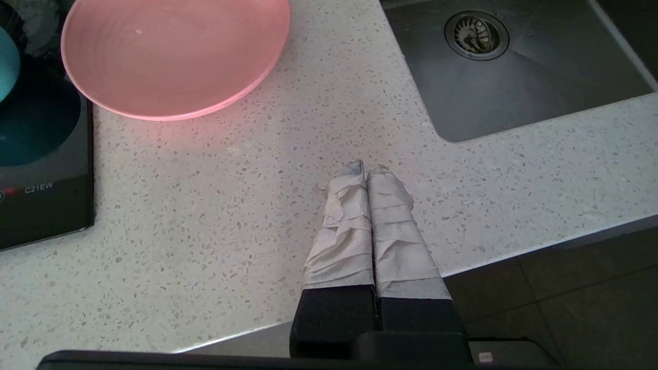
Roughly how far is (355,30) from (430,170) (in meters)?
0.156

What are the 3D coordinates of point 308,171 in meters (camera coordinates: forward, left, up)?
(0.279, 0.017, 0.012)

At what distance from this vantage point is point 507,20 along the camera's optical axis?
0.325 meters

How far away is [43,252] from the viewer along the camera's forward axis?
0.260 metres

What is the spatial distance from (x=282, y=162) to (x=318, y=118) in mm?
51

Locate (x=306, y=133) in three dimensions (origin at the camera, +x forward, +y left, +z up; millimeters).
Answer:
(289, 20, 46)

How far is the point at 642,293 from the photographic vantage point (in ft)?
3.164

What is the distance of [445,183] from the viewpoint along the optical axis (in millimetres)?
272

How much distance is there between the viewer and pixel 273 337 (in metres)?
0.243

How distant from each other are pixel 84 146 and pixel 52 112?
51 millimetres

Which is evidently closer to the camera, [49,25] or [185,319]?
[185,319]

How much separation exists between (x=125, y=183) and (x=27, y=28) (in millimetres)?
208

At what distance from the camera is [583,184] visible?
268 millimetres

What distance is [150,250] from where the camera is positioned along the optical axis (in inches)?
10.22

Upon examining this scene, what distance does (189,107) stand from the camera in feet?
0.917

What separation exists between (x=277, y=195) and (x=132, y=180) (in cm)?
12.5

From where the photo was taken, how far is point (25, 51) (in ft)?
1.051

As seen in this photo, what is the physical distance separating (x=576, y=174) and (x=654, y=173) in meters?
0.064

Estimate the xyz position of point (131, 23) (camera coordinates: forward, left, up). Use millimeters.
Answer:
(321, 193, 158)
